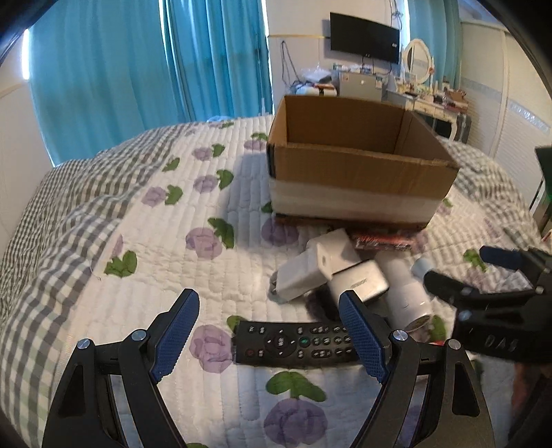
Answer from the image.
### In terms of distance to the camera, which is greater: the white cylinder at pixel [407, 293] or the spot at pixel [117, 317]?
white cylinder at pixel [407, 293]

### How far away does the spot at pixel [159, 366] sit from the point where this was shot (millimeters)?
61

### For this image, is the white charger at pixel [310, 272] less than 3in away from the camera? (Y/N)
N

